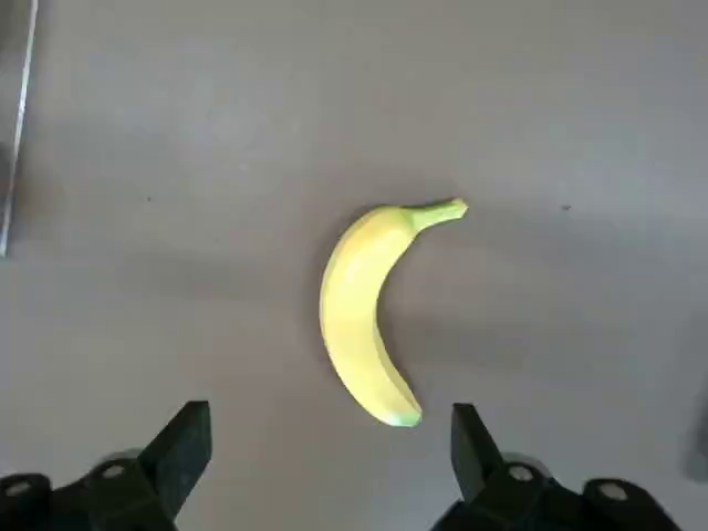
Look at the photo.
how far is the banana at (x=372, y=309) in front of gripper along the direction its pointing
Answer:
14 cm forward.
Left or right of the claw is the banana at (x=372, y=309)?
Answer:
My answer: right.
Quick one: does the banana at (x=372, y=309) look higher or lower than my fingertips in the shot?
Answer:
In the shot, the banana at (x=372, y=309) appears higher than the fingertips.
